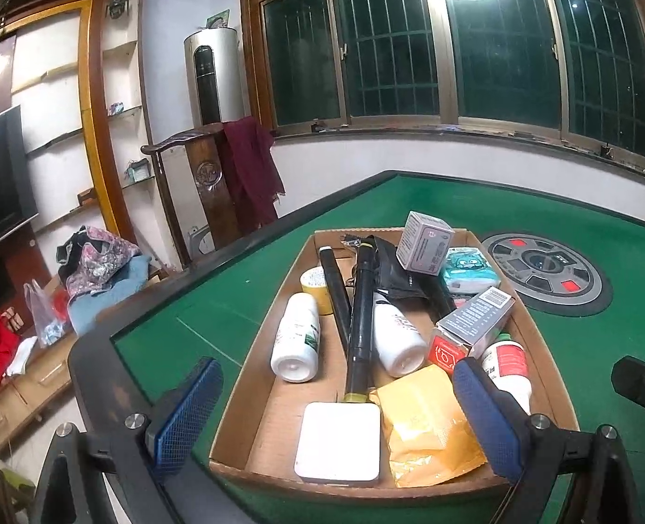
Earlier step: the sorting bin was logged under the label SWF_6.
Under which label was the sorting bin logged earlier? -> The sorting bin was logged under the label SWF_6.
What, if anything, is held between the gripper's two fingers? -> The gripper isn't holding anything.
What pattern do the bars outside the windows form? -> A grid
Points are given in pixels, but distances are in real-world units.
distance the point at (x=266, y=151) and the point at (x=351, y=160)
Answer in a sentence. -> The actual distance between the point at (x=266, y=151) and the point at (x=351, y=160) is close to 0.594 m.
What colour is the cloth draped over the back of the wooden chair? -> Dark red
